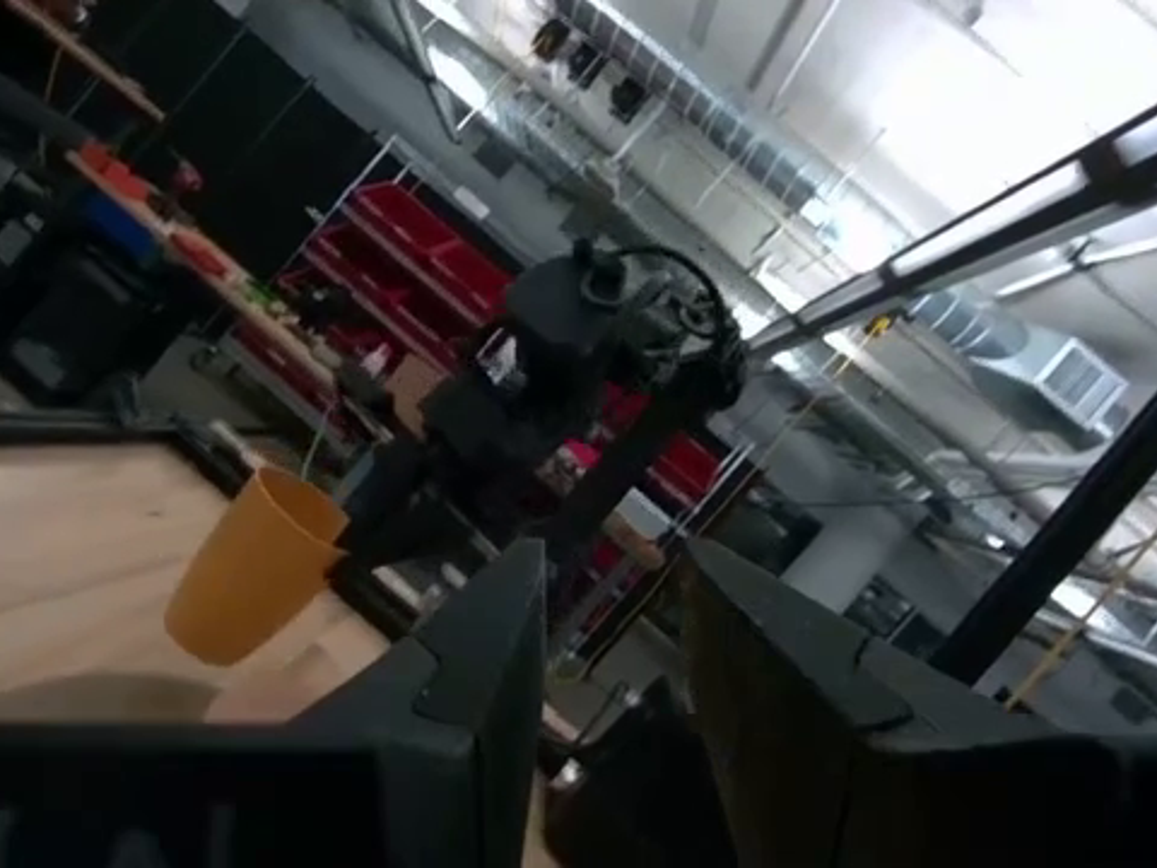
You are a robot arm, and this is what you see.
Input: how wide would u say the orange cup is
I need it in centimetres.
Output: I'd put it at 6.5cm.
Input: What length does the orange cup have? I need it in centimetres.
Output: Roughly 11.8cm.
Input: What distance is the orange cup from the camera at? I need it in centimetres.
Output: The orange cup sits about 43.2cm away.
